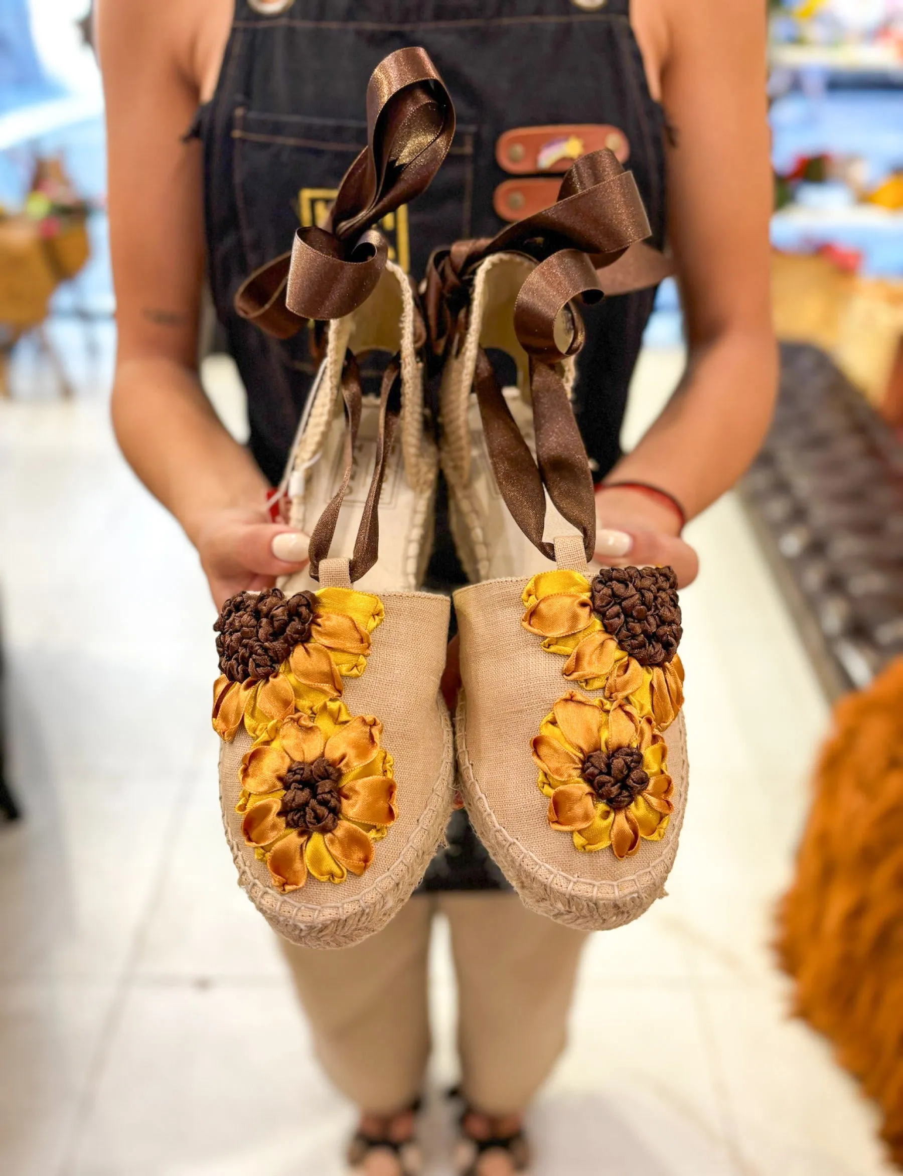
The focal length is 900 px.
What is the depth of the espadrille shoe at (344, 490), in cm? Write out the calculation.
Edges: (378, 67), (378, 930)
Physical size across the line of sight ~ 35.1 cm
Size in the image = 930 - 67 = 863 px
Depth = focal length * physical size / size in the image = 900 * 35.1 / 863 = 36.6 cm
